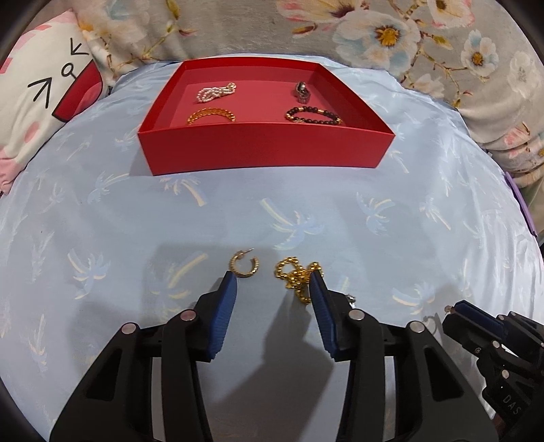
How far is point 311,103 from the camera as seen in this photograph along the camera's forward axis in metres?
0.284

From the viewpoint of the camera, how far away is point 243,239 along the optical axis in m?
0.146

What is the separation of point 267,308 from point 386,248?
0.355 feet

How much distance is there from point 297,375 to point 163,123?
0.257 m

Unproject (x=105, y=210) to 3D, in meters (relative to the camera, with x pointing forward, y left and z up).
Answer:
(0.142, 0.148, 0.009)

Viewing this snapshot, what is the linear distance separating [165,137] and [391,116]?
369 mm

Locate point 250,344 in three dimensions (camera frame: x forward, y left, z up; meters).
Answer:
(0.106, 0.013, -0.072)

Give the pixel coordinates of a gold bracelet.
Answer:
[210, 112]

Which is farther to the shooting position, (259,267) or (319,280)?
(259,267)

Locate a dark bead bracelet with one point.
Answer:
[313, 113]

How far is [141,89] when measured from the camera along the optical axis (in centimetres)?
26.5

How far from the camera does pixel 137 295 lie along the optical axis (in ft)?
0.364

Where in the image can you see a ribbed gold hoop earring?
(243,267)

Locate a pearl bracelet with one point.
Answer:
(215,91)

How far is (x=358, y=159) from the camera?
0.200 m

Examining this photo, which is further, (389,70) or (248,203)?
(389,70)

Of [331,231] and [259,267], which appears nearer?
[259,267]

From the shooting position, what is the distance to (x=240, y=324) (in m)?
0.113

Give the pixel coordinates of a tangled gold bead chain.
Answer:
(295, 277)

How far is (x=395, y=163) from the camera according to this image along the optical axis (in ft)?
0.753

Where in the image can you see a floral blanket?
(374, 30)

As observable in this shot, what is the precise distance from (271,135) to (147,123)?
111 millimetres

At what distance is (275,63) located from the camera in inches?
11.41
